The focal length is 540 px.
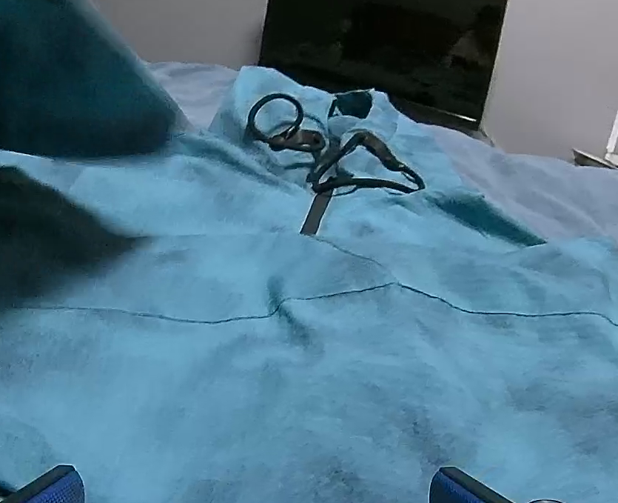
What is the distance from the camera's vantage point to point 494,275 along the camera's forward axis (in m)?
0.406

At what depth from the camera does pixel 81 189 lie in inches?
15.95

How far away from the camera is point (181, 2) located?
2.163m

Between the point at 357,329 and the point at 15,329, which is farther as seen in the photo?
the point at 357,329

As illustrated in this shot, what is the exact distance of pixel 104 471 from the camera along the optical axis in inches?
7.25

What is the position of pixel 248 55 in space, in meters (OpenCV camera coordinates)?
(-0.225, -0.793, 2.130)

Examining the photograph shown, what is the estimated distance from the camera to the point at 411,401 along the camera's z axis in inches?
9.90

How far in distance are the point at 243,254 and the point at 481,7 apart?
5.330 feet

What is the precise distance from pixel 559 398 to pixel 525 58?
71.53 inches

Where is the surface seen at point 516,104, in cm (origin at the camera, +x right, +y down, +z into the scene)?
(73.3, -53.7, 182.9)

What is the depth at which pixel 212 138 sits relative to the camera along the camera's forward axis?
54.1cm

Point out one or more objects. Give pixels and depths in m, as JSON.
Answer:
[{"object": "television", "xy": [383, 31], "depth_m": 1.763}]

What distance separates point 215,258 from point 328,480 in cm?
18.4

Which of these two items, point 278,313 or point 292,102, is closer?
point 278,313

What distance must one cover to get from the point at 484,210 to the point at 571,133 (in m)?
1.535

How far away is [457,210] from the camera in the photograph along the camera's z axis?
518mm

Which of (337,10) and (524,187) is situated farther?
(337,10)

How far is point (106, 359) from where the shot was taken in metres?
0.240
